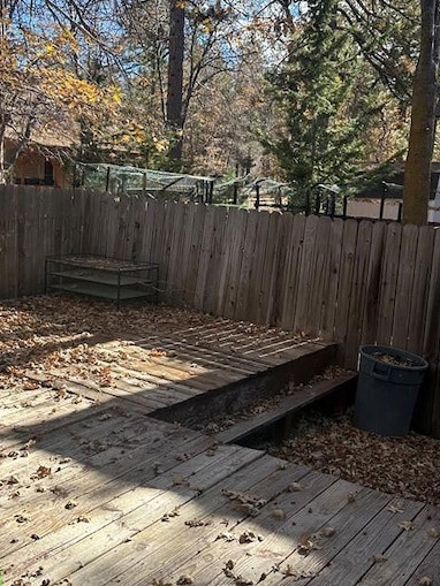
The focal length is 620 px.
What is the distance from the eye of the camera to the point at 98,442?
3.43 metres

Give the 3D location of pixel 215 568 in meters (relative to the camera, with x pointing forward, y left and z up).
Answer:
(2.39, 0.02, -1.05)

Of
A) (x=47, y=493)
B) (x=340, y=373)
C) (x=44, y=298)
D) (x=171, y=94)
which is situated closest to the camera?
(x=47, y=493)

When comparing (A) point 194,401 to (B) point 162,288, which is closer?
(A) point 194,401

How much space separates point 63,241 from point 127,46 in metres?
5.97

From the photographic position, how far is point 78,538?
97.6 inches

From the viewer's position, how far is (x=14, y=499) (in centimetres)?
272

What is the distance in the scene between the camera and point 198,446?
11.7 ft

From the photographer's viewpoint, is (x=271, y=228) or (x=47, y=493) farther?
(x=271, y=228)

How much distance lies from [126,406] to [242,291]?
9.86ft

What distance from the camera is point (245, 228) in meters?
6.73

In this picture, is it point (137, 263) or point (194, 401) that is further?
point (137, 263)

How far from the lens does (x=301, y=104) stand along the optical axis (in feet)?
50.8

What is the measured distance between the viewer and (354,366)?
19.9ft

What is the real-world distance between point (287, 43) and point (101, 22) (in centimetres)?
734

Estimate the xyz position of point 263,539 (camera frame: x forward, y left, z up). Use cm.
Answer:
(263, -18, -103)

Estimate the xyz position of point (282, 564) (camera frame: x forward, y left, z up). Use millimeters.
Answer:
(2466, -241, -1060)

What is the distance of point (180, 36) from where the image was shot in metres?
15.5

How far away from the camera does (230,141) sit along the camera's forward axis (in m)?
32.9

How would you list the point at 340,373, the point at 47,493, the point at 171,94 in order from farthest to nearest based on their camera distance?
the point at 171,94 → the point at 340,373 → the point at 47,493

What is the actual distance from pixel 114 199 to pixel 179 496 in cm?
544

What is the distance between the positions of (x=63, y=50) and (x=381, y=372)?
5.71 metres

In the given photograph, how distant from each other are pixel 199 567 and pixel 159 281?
5250 millimetres
